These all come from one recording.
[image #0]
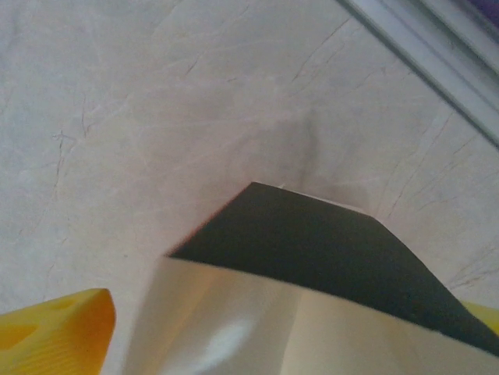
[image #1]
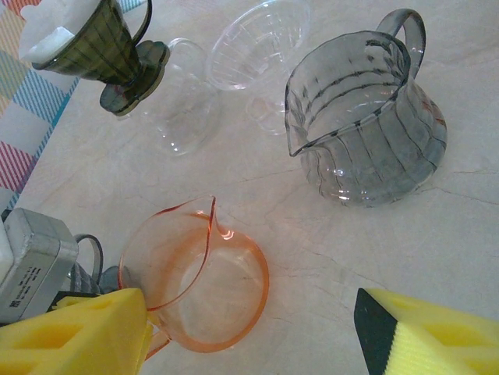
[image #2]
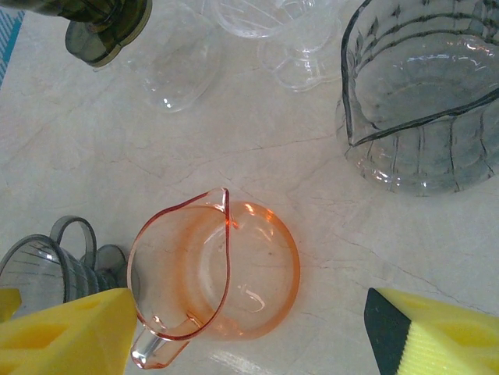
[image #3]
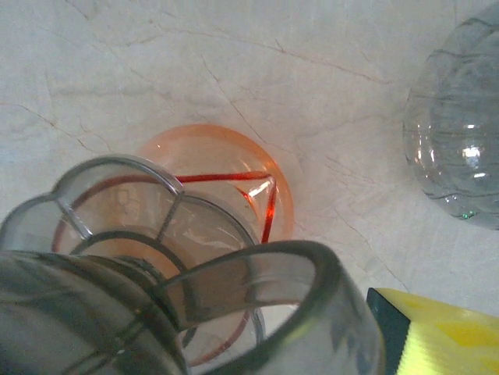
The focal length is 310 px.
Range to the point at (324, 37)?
164 mm.
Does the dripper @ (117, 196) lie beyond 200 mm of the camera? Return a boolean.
False
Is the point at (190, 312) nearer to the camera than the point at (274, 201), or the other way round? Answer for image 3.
The point at (190, 312).
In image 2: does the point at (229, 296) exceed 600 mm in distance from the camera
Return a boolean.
False
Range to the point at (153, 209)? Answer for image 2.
309 mm.
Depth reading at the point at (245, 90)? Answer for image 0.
147 mm.
